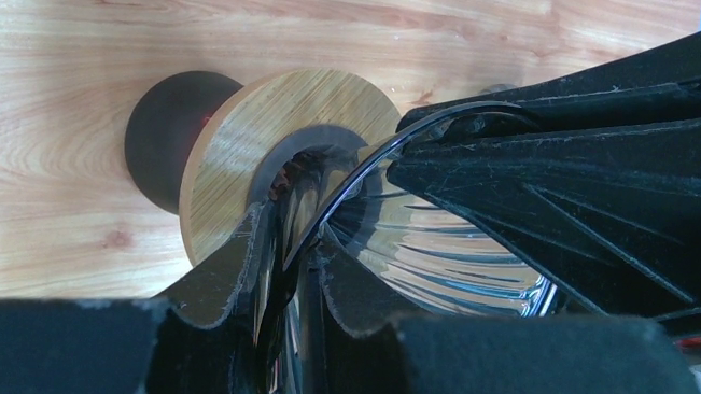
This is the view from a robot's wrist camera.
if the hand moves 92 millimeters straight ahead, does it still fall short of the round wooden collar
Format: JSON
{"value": false}
